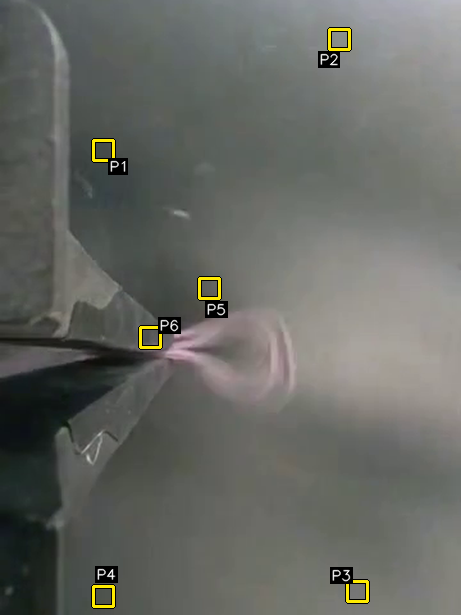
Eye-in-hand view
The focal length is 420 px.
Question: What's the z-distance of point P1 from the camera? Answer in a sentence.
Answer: The depth is 13.7 cm.

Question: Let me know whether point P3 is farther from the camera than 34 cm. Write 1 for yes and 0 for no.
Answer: 0

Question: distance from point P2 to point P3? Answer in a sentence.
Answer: It's about 18.9 cm.

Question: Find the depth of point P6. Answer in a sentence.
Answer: The depth is 9.1 cm.

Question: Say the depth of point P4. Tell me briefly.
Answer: Close to 14.0 cm.

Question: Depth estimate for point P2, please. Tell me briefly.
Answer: Around 13.9 cm.

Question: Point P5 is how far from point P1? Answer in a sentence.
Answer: It comes to 5.8 cm.

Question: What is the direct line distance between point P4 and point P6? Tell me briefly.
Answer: Around 10.9 cm, point to point.

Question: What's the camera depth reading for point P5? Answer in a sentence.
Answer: That's 13.9 cm.

